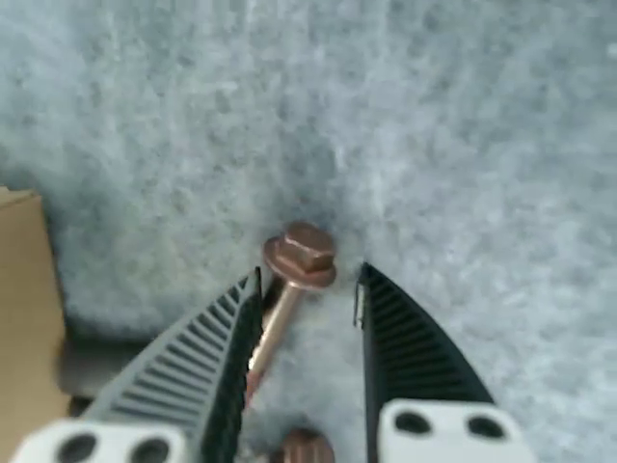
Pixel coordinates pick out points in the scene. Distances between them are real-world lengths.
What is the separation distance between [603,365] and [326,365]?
0.08 meters

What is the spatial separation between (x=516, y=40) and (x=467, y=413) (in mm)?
82

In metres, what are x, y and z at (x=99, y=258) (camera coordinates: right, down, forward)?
(-0.063, 0.008, 0.132)

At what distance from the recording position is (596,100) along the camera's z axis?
10.3 cm

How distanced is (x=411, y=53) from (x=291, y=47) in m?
0.03

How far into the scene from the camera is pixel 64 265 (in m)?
0.13

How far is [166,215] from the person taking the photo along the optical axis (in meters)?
0.12

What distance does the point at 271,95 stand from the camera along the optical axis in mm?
111

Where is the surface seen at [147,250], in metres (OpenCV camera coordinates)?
(-0.047, 0.005, 0.129)

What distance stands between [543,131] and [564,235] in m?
0.03

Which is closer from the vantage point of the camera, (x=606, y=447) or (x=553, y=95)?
(x=553, y=95)

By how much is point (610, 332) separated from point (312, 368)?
0.08 m

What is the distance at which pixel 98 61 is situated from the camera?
0.11m

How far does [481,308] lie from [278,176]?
67 millimetres

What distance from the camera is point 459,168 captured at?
11.1cm

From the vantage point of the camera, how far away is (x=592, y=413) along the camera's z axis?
0.418 feet

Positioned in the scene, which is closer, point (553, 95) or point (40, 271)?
point (553, 95)

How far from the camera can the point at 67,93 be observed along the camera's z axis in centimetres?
11.8

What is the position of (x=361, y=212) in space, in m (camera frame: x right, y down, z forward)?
(0.015, -0.006, 0.117)

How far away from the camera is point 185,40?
4.33 inches
